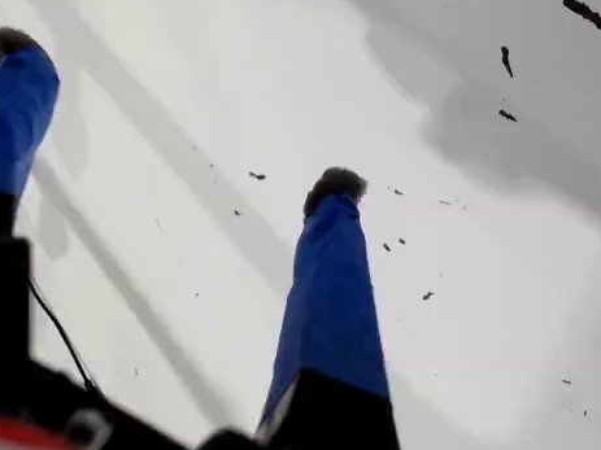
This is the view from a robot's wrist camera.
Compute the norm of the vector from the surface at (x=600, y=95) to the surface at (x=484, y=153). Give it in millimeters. about 34 millimetres
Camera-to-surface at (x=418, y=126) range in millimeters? about 185 millimetres
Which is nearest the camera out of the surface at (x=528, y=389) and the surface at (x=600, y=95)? the surface at (x=600, y=95)
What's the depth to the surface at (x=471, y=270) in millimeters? about 194 millimetres
